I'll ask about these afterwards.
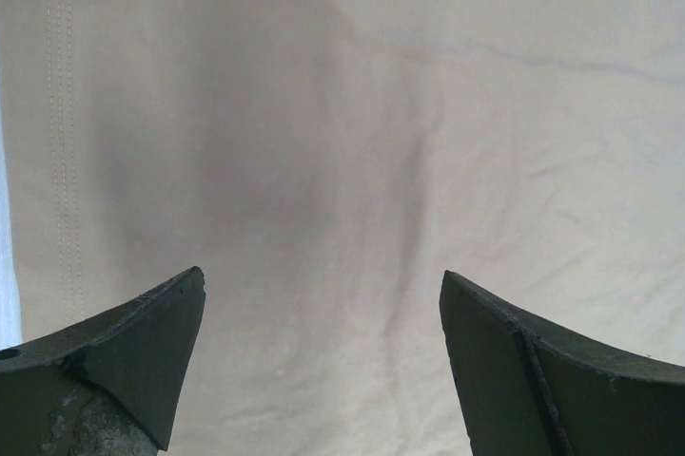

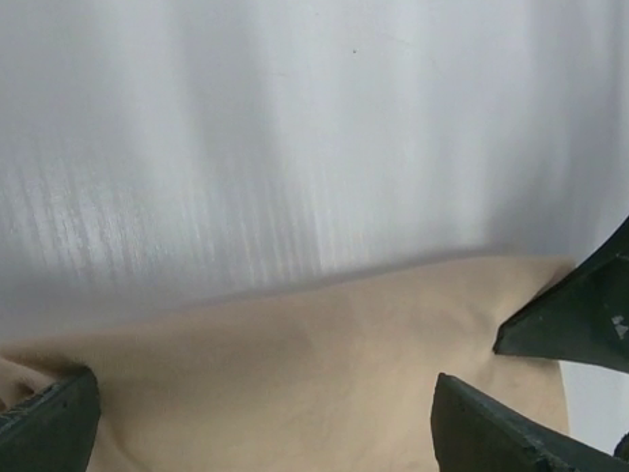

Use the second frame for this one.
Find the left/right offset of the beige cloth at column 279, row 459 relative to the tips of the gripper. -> right 0.6 cm
